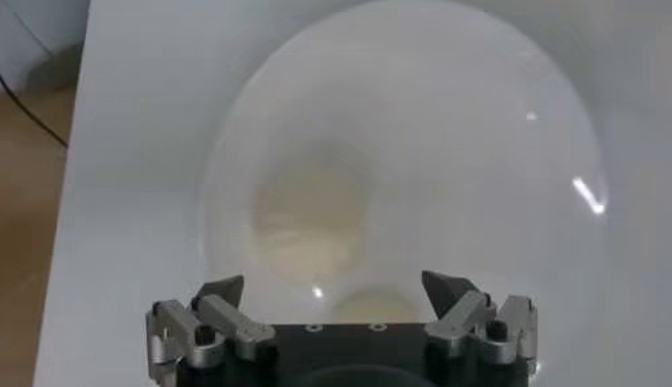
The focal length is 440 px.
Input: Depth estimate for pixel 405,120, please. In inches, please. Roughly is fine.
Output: 13 inches.
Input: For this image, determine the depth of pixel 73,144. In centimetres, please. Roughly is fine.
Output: 29 centimetres.
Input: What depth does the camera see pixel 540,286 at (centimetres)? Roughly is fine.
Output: 37 centimetres.
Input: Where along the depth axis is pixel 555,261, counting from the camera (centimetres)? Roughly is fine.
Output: 37 centimetres.
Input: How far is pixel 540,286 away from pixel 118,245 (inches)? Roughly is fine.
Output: 13 inches.
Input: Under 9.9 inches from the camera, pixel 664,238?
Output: No.
